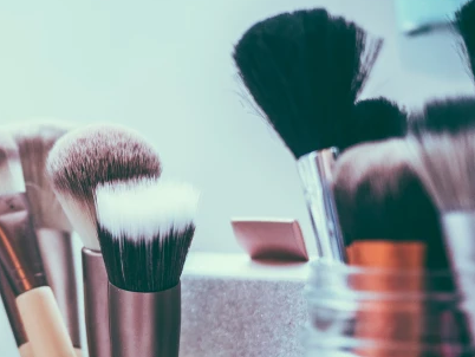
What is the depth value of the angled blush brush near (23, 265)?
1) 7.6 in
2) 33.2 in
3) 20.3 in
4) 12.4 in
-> 3) 20.3 in
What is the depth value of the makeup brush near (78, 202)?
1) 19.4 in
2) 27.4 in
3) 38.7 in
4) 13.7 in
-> 1) 19.4 in
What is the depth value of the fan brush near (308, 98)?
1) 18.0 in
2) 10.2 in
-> 1) 18.0 in
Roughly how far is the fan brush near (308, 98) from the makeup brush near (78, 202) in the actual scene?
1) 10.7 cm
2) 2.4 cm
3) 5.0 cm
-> 1) 10.7 cm
